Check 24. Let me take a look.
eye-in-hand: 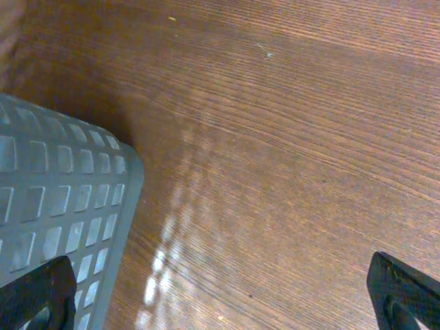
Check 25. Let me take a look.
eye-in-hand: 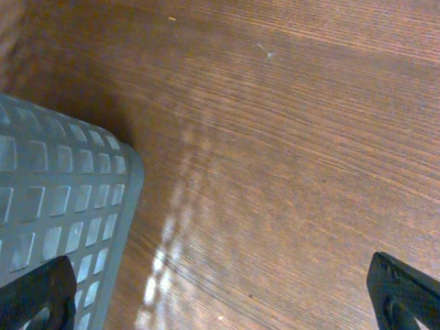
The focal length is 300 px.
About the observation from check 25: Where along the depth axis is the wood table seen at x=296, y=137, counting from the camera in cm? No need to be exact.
28
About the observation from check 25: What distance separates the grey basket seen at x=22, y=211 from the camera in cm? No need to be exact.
20
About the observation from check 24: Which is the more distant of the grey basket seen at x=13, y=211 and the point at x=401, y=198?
point at x=401, y=198
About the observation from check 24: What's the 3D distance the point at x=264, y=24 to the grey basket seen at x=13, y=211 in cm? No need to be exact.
27
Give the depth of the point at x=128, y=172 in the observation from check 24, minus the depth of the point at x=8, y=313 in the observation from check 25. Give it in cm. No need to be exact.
25
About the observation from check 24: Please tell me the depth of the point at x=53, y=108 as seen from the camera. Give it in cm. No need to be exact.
42
